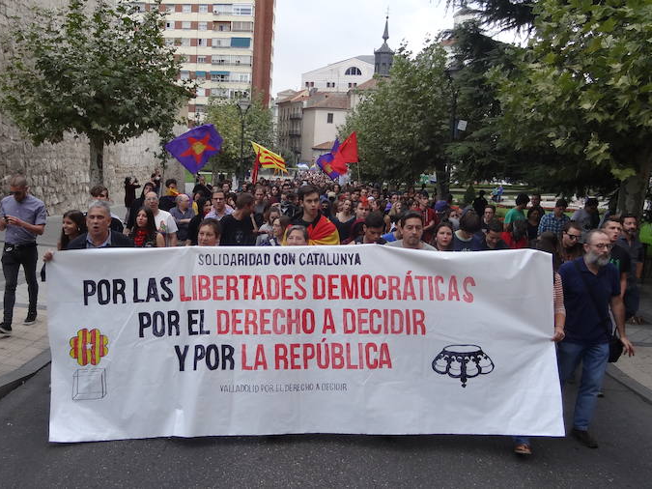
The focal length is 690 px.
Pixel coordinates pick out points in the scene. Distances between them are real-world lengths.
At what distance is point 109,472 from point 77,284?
4.53 ft

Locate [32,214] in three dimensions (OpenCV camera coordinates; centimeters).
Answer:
(-323, -33, 747)

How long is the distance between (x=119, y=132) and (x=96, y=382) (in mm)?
11472

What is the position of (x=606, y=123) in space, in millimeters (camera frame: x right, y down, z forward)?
(4064, -1762, 10299)

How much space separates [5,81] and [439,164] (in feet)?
55.9

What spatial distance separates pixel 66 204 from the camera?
23.6 m

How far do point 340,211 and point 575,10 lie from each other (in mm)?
4924

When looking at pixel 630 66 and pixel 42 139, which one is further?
pixel 42 139

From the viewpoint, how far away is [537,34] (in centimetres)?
1142

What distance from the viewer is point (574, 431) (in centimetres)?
550

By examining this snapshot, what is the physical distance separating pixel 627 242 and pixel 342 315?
17.5 feet

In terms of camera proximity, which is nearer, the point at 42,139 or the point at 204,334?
the point at 204,334

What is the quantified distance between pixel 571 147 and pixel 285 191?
9.63 m

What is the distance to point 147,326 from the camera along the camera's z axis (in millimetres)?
4983

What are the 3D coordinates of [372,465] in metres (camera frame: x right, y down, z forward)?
(0.31, 1.49, 4.69)

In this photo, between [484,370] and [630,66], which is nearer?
[484,370]

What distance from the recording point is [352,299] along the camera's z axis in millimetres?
5157

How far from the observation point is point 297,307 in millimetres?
5132

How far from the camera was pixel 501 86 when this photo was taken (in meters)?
11.6

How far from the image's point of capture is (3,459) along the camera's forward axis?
4571mm

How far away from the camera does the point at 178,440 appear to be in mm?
4964

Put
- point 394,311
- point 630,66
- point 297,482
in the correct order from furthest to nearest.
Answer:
1. point 630,66
2. point 394,311
3. point 297,482

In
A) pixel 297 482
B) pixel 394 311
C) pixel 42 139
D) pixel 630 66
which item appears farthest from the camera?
pixel 42 139
